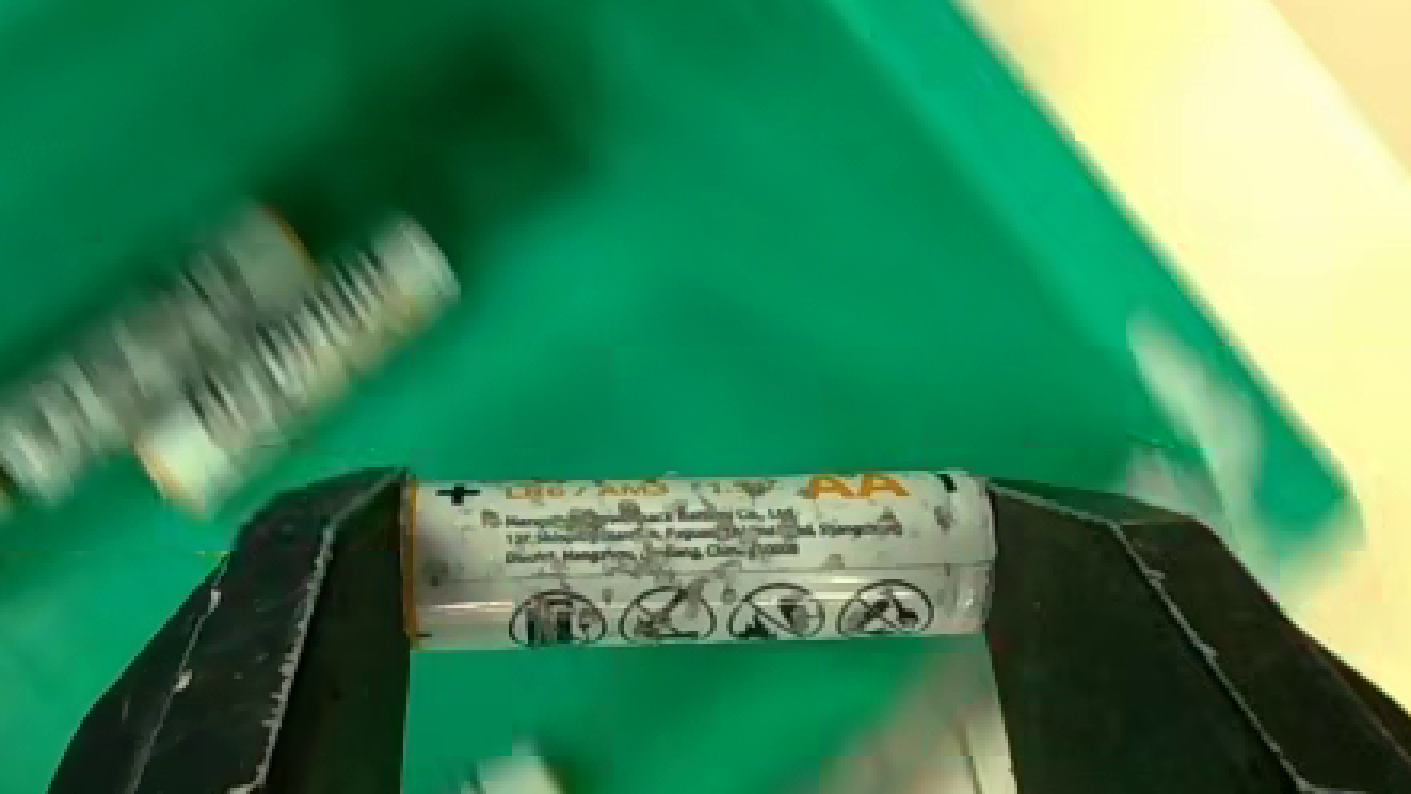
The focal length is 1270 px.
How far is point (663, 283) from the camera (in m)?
0.187
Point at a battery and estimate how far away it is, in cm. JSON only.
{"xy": [699, 565], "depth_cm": 10.1}
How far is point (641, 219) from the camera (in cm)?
18.7
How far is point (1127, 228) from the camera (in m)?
0.110
